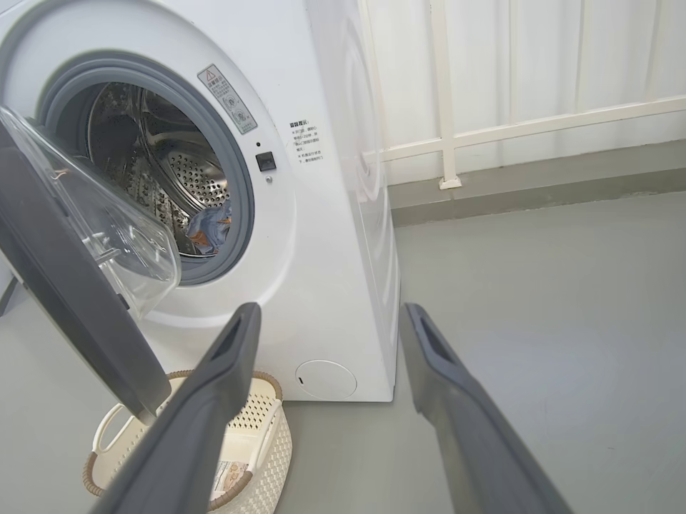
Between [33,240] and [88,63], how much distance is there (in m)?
0.30

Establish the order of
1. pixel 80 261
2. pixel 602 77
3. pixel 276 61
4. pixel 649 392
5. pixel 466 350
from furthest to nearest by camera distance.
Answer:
pixel 602 77
pixel 466 350
pixel 649 392
pixel 276 61
pixel 80 261

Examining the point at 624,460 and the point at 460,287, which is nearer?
the point at 624,460

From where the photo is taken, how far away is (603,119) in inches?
41.14

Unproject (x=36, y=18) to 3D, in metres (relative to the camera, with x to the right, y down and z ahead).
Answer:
(-0.342, -0.269, 0.350)

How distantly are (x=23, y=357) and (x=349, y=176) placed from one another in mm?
1251

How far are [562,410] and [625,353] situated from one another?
168mm

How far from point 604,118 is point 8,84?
1.36 meters

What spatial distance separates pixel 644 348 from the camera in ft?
1.99

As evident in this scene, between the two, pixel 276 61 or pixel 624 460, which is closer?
pixel 276 61

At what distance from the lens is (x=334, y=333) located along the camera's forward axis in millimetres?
524

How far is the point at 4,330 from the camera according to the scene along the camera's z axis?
122.1 centimetres

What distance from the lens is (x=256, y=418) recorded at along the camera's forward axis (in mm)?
572

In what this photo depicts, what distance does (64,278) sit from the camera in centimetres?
20.8

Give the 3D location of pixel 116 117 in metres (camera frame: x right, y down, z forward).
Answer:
(-0.418, -0.259, 0.610)

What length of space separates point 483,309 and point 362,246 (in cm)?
44.7

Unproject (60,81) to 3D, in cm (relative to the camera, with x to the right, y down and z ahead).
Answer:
(-34.6, -21.7, 39.4)

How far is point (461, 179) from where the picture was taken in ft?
4.00

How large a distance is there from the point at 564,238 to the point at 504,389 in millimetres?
545

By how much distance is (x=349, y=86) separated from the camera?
1.500ft

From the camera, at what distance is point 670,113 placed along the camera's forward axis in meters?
1.08

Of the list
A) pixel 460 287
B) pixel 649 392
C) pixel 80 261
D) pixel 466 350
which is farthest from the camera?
pixel 460 287
